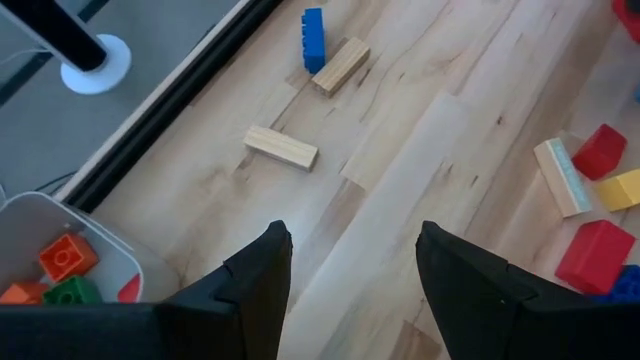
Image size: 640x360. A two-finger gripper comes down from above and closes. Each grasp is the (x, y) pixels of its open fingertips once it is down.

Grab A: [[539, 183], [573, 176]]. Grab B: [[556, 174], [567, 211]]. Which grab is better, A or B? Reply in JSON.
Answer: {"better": "A", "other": "too_narrow"}

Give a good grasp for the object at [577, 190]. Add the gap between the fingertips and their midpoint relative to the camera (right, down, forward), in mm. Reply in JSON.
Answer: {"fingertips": [[525, 177], [577, 161]], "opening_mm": 59, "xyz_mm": [233, -13, 326]}

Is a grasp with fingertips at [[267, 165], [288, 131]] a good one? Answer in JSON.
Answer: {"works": true}

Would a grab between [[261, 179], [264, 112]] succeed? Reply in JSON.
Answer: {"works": true}

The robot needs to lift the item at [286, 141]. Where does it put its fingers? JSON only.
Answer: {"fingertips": [[272, 169], [291, 131]]}

